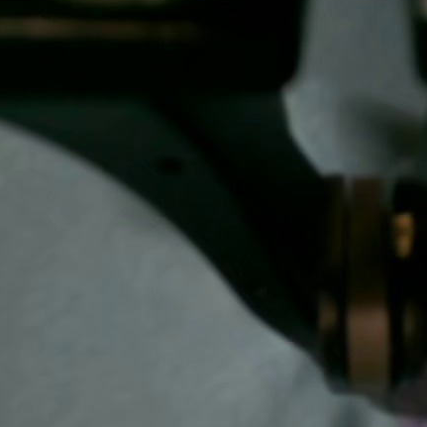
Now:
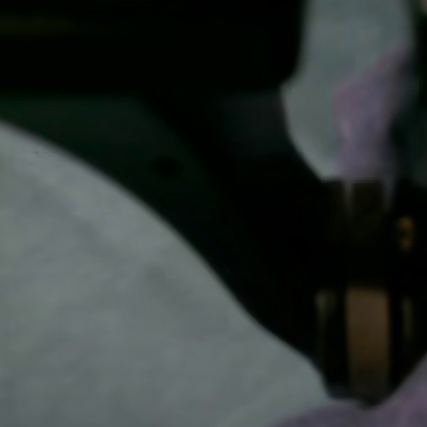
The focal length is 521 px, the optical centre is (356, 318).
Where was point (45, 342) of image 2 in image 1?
hidden
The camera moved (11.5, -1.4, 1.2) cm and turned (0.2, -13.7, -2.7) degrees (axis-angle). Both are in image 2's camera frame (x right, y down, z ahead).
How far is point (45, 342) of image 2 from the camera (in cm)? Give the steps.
Match in image 1: hidden, so can't triangulate
Depth ≈ 12.1 cm
